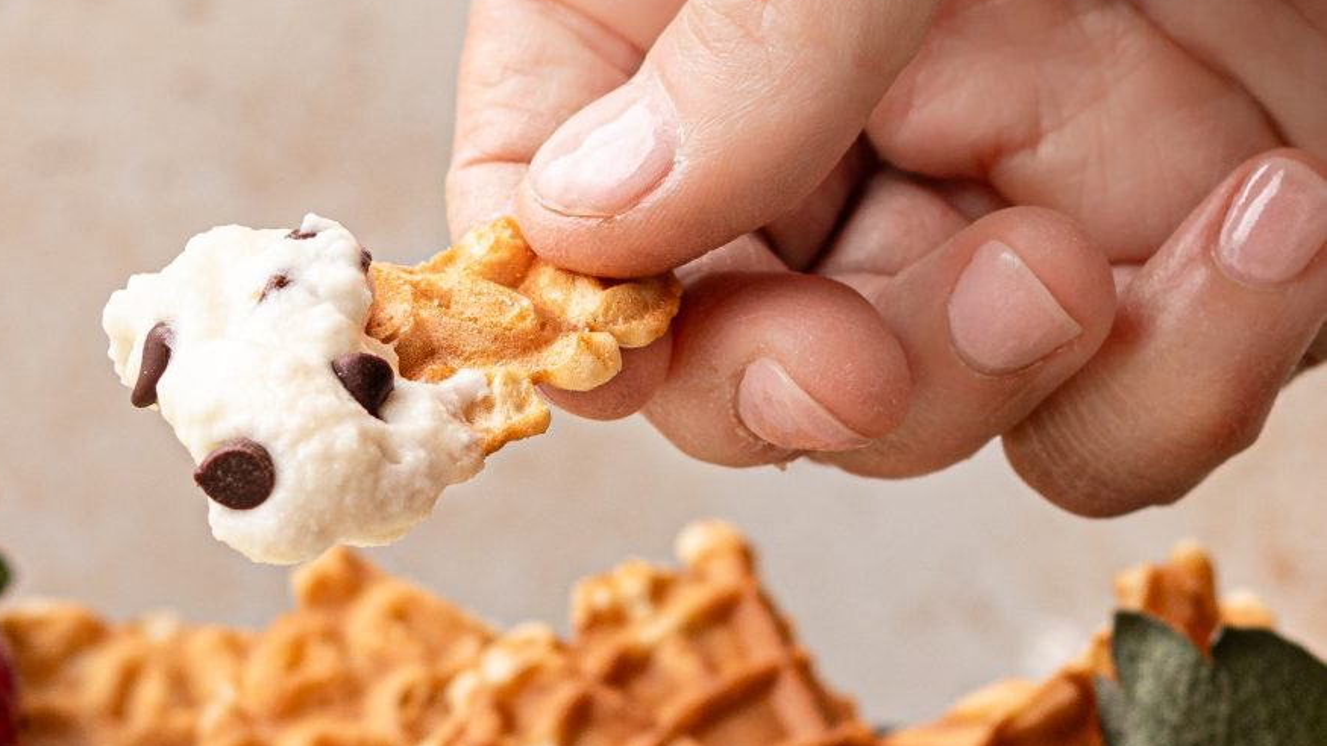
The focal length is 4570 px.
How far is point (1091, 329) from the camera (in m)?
0.474
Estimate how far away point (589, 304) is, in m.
0.429
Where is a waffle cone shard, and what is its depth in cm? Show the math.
Location: (511, 323)
Edge pixels: (372, 314), (661, 332)
Apparent size = sqrt((661 - 372)^2 + (332 - 314)^2) = 290 px
Physical size: about 2.7 cm
Distance = focal length * physical size / apparent size = 4570 * 2.7 / 290 = 42.5 cm
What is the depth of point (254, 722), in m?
0.514
